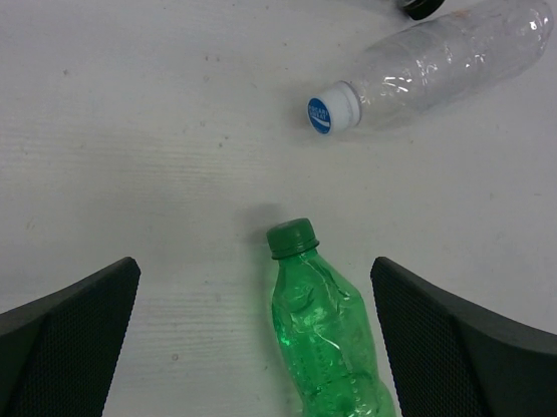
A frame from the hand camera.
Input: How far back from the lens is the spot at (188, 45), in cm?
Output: Estimated at 25.8 cm.
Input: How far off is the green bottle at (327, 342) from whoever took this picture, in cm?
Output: Close to 24.2 cm.
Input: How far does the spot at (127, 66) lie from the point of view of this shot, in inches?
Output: Close to 9.6 in.
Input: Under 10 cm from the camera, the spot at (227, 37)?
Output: no
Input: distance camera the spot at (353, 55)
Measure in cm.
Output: 30.5 cm.
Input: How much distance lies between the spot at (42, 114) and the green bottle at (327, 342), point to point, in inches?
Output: roughly 8.6 in
